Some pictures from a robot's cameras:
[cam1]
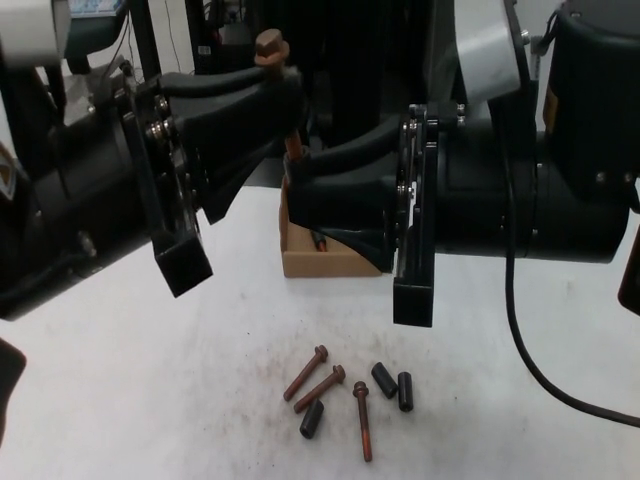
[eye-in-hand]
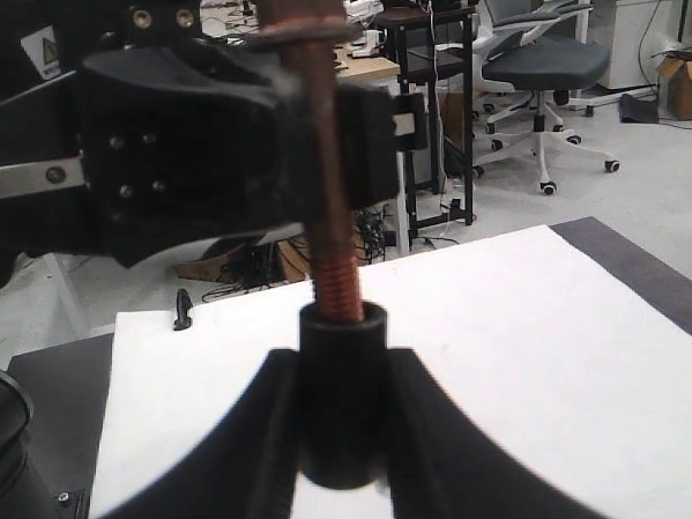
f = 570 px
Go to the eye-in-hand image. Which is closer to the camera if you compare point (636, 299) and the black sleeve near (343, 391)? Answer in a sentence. The black sleeve near (343, 391) is nearer the lens.
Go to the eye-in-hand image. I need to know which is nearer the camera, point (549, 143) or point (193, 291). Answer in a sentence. It's point (193, 291).
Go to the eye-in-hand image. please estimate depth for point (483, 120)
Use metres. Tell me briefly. 3.07 meters, roughly.
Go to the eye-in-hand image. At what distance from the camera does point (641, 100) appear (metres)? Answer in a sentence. It's 3.08 meters away.
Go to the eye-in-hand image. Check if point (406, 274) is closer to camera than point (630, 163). yes
